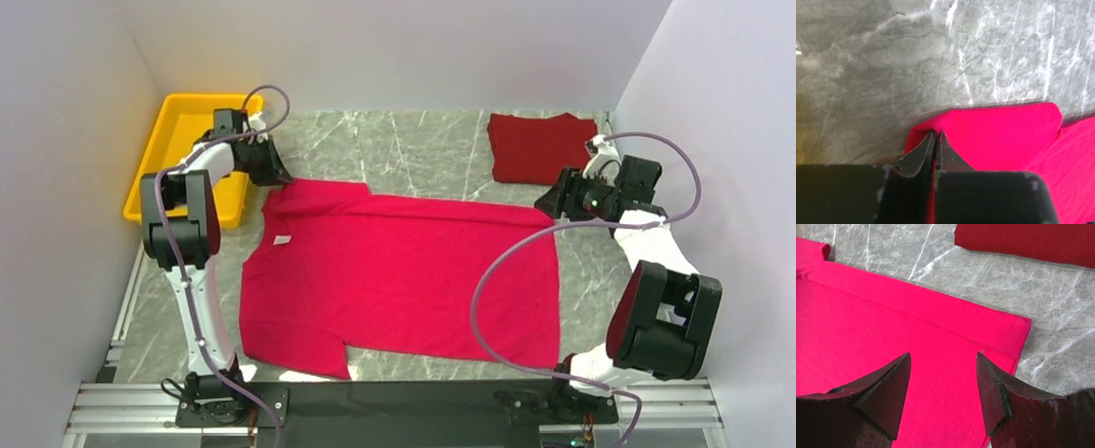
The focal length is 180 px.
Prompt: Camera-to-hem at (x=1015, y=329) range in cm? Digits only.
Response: 22.9

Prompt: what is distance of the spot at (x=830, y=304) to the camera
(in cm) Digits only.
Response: 38.8

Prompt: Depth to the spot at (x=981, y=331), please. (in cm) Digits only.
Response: 24.8

